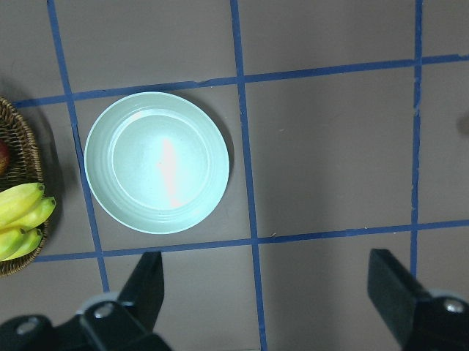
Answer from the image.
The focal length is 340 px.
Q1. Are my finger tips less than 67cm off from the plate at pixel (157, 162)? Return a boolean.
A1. True

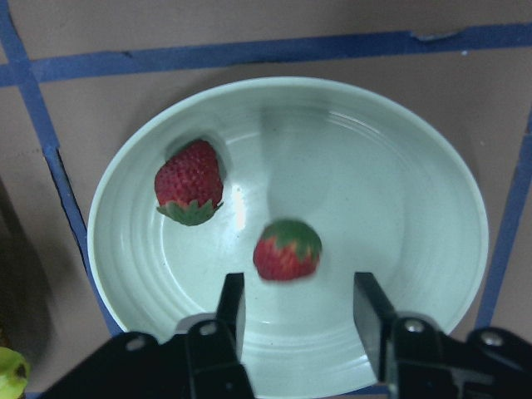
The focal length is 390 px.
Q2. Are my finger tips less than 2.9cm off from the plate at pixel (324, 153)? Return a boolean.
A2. False

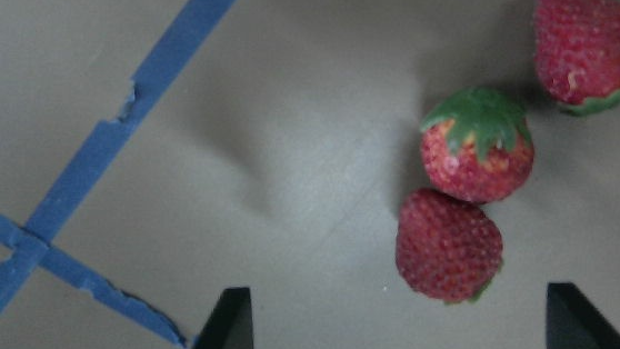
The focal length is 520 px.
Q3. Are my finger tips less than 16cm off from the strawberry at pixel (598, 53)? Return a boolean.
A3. True

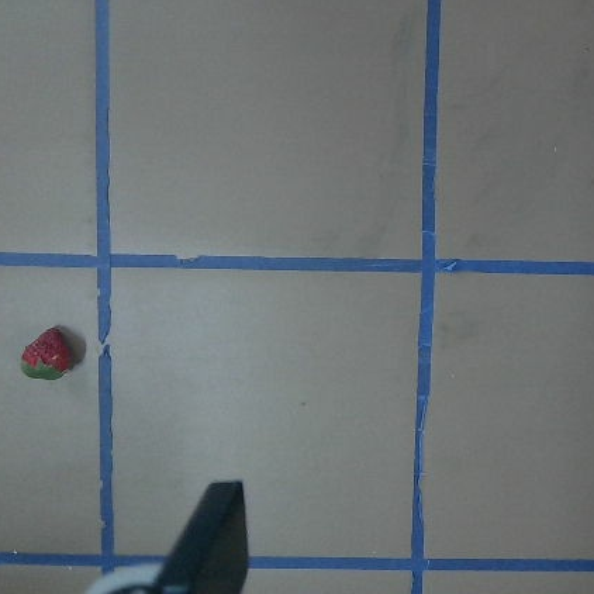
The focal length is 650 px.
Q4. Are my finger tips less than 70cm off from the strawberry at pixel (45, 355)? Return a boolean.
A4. True

